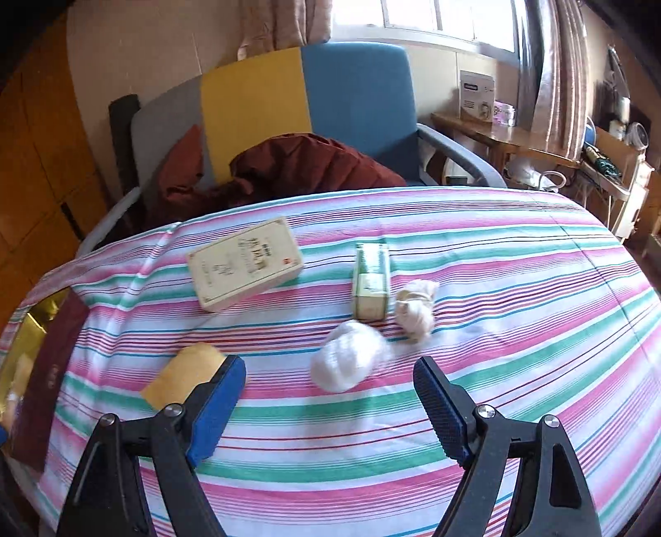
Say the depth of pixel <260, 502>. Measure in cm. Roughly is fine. 12
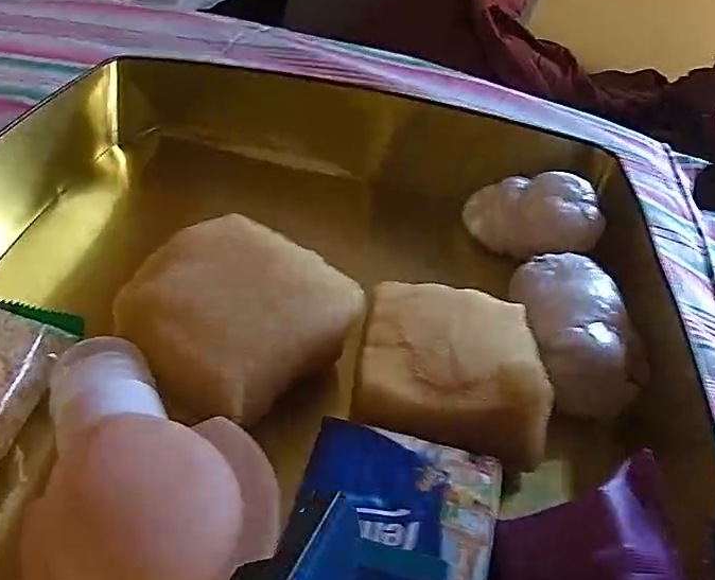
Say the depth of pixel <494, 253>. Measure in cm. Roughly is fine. 31
